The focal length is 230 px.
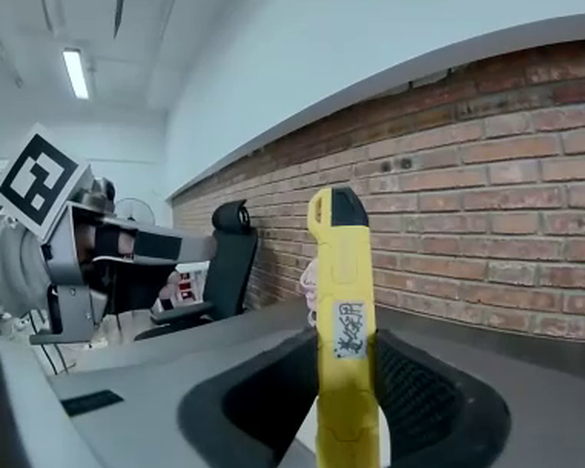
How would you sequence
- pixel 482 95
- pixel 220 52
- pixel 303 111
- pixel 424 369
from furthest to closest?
pixel 220 52, pixel 303 111, pixel 482 95, pixel 424 369

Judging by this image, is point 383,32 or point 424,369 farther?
point 383,32

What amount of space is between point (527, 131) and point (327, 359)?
60.4 cm

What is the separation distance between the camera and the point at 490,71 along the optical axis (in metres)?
0.349

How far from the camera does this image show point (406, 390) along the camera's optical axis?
74mm

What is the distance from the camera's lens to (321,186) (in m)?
0.885

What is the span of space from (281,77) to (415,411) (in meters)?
1.056

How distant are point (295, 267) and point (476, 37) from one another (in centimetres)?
102.7

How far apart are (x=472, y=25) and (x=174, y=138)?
349.1 cm

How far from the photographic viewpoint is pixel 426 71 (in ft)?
1.432

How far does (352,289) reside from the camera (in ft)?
0.346

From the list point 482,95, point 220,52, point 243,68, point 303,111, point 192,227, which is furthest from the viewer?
point 192,227

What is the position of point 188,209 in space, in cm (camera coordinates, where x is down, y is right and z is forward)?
(-28.8, -130.4, 289.1)

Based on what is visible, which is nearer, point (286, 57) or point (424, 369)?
point (424, 369)

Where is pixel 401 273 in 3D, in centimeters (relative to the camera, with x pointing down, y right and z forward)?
(12.3, 31.4, 62.6)

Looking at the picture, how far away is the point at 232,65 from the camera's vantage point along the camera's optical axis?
1322 millimetres

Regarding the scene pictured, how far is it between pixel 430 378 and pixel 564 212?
0.552 m

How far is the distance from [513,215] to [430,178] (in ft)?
0.765

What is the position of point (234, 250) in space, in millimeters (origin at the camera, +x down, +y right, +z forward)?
(88, -302, 1229)

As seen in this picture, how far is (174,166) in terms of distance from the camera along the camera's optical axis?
2.958 m

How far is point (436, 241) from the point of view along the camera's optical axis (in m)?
0.528

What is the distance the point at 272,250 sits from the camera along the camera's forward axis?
123.4cm

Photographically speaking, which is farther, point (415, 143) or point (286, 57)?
point (286, 57)
